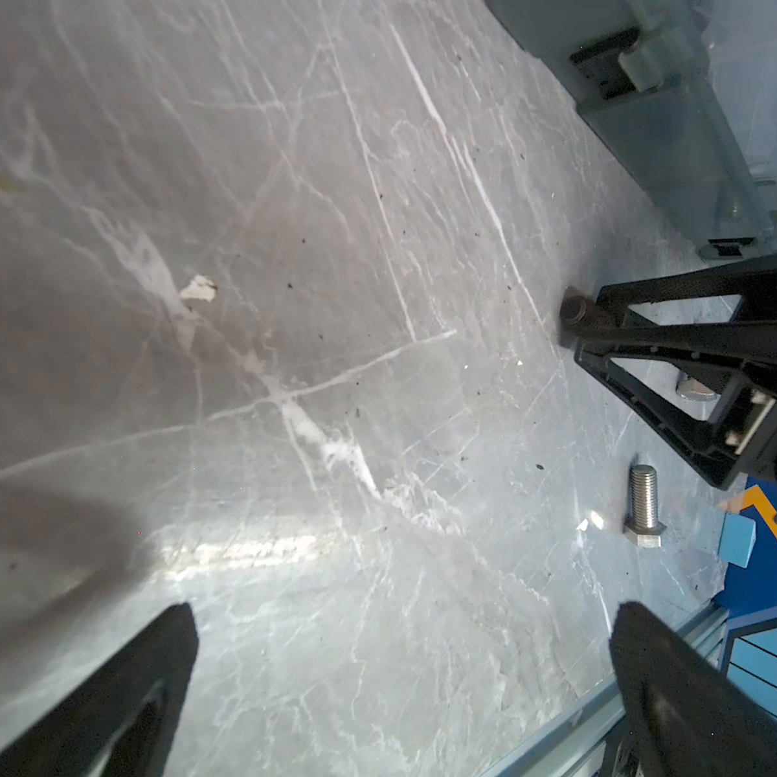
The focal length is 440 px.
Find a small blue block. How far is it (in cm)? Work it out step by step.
Location: (739, 535)
Endpoints: (733, 563), (742, 515)
Size in the image = sqrt((742 - 733)^2 + (563 - 515)^2) = 49 px
Real size ≈ 5.5 cm
Distance = focal length * real size / size in the image = 440 * 5.5 / 49 = 49.4 cm
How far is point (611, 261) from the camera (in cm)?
23.7
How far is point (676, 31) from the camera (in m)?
0.14
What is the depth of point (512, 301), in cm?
18.5
